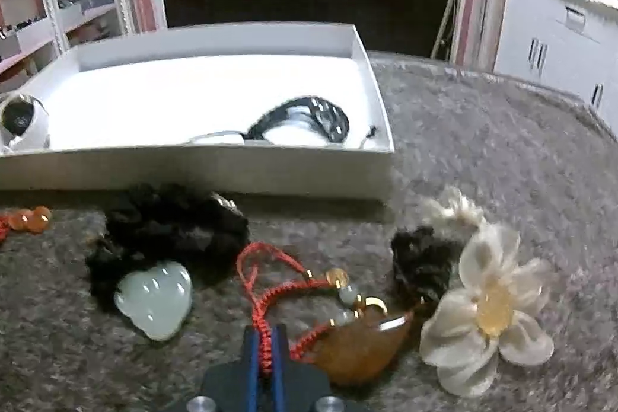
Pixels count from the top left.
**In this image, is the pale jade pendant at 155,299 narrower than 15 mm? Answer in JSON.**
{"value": false}

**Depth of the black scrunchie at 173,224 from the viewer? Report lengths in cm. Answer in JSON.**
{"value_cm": 17}

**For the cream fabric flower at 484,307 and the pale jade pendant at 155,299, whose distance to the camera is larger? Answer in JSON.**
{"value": "pale jade pendant"}

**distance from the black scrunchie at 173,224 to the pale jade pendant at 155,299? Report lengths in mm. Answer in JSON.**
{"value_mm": 36}

